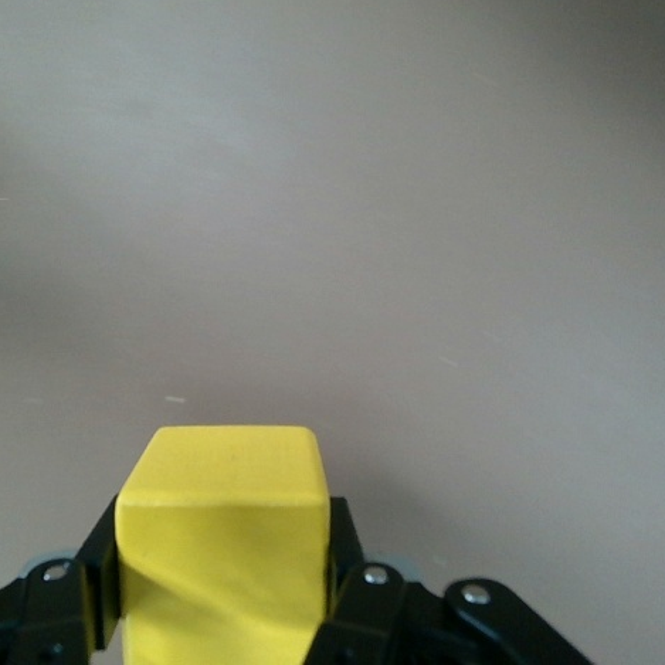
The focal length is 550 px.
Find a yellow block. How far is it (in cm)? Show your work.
Location: (224, 505)
Endpoints: (118, 545), (328, 545)
Size in the image = 328 - 118 = 210 px
True size ≈ 5.0 cm
Distance = focal length × true size / size in the image = 550 × 5.0 / 210 = 13.1 cm
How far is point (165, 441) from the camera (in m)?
0.17
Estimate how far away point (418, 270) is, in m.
0.37
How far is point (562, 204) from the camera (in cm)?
35.8
